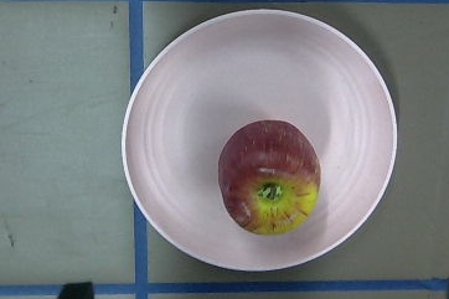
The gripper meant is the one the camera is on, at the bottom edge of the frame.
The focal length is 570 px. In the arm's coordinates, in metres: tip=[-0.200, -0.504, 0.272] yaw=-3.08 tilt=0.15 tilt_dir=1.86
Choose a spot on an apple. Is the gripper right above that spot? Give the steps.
Apple: pixel (269, 165)
Where the gripper would land: (225, 73)
Offset right in the picture ~ 0.025 m
Offset up in the picture ~ -0.047 m
Picture right, in the arm's axes = (cos(yaw), sin(yaw)) = (cos(-3.08), sin(-3.08)) = (-0.998, -0.062)
Picture up, in the arm's axes = (-sin(yaw), cos(yaw)) = (0.062, -0.998)
Move = offset right * picture right + offset up * picture up = 0.025 * (-0.998, -0.062) + (-0.047) * (0.062, -0.998) = (-0.028, 0.045) m
New position = tip + move = (-0.200, -0.504) + (-0.028, 0.045) = (-0.228, -0.459) m
Distance to move = sqrt((-0.028)**2 + 0.045**2) = 0.053 m
Lined up (within 0.02 m)? 0.053 >= 0.02, so no
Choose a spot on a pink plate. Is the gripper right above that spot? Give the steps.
Pink plate: pixel (247, 66)
Where the gripper would land: (225, 73)
Offset right in the picture ~ 0.016 m
Offset up in the picture ~ 0.005 m
Picture right, in the arm's axes = (cos(yaw), sin(yaw)) = (cos(-3.08), sin(-3.08)) = (-0.998, -0.062)
Picture up, in the arm's axes = (-sin(yaw), cos(yaw)) = (0.062, -0.998)
Move = offset right * picture right + offset up * picture up = 0.016 * (-0.998, -0.062) + 0.005 * (0.062, -0.998) = (-0.016, -0.006) m
New position = tip + move = (-0.200, -0.504) + (-0.016, -0.006) = (-0.216, -0.510) m
Distance to move = sqrt((-0.016)**2 + (-0.006)**2) = 0.017 m
Lined up (within 0.02 m)? 0.017 < 0.02, so yes
